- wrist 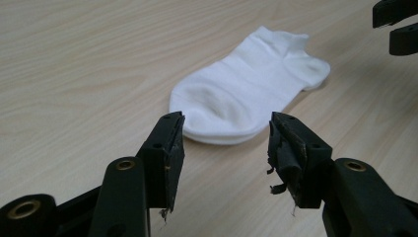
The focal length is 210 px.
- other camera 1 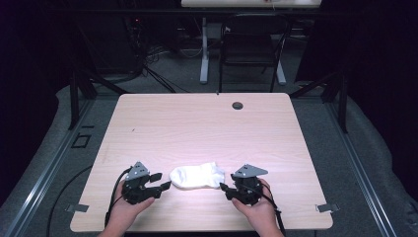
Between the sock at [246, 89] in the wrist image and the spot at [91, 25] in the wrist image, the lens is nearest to the sock at [246, 89] in the wrist image.
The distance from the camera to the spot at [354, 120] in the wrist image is 8.4 inches.
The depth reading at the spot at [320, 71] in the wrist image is 9.0 inches.
